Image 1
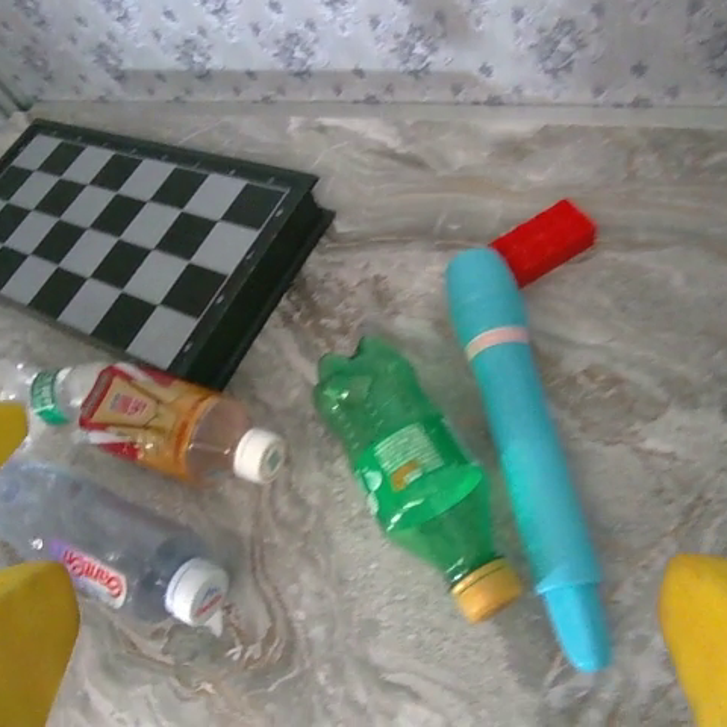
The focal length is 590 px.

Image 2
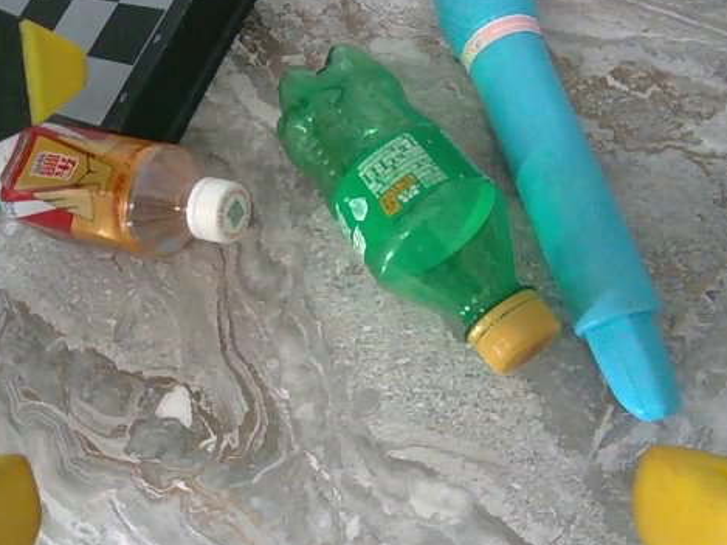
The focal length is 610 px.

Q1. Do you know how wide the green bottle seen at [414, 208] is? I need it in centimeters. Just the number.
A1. 5.5

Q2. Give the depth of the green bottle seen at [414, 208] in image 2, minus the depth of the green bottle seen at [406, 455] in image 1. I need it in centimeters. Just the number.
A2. -6.7

